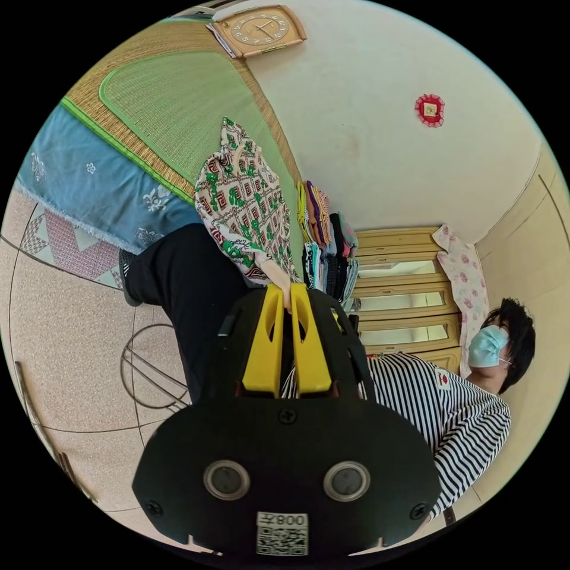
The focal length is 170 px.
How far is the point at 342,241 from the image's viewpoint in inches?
66.98

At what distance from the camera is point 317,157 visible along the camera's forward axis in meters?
1.219

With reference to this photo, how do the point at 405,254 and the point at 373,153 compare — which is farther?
the point at 405,254

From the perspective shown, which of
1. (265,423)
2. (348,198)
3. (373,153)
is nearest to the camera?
(265,423)

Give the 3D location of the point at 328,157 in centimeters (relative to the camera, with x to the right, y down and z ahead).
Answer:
(37.2, -120.1, 121.0)

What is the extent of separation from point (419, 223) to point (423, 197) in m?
0.542

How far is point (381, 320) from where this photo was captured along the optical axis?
186.3 centimetres

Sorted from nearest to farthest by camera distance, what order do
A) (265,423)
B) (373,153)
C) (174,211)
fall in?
(265,423) < (174,211) < (373,153)

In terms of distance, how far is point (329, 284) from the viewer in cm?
164.1

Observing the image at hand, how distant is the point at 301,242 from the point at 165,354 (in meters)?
1.248

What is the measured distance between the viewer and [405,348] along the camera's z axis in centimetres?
161.6

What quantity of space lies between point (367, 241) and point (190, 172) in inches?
89.41

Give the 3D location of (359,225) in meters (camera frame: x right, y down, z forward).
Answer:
(1.000, -0.905, 2.105)

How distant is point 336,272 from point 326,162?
1.087 m

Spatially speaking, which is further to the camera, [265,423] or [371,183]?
[371,183]

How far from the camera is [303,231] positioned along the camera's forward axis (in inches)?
53.45

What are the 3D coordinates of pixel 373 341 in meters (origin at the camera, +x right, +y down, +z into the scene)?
(1.055, 0.616, 1.839)

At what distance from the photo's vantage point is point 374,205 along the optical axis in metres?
1.712

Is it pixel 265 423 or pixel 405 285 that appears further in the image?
pixel 405 285

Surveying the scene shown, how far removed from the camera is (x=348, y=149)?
1.097 m

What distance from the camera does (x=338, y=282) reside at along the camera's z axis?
1641 mm

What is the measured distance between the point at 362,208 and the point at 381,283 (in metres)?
0.973

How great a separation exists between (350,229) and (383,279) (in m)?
0.807
